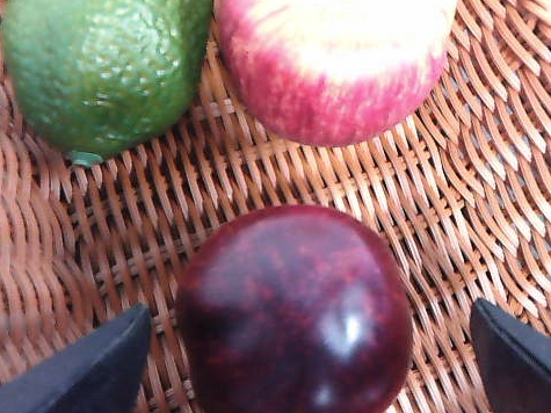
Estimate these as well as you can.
<question>How far should you strafe to line up with the bumpy green fruit? I need it in centimetres.</question>
<answer>5.5cm to the left</answer>
<question>How far should you strafe to line up with the red-and-yellow apple? I need it in centimetres.</question>
<answer>0.5cm to the right</answer>
<question>How far should you strafe to line up with the glossy dark maroon plum? I need it in centimetres.</question>
<answer>0.5cm to the left</answer>
<question>How far should you strafe to line up with the brown woven wicker basket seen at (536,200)? I need it in centimetres.</question>
<answer>7.0cm to the right</answer>
<question>if the hand moves 6cm straight ahead, does it still fall short of the red-and-yellow apple
Answer yes or no.</question>
<answer>no</answer>
<question>Would a 9.5cm advance of the TCP along its approach vector fall short of the bumpy green fruit? Answer yes or no.</question>
<answer>no</answer>
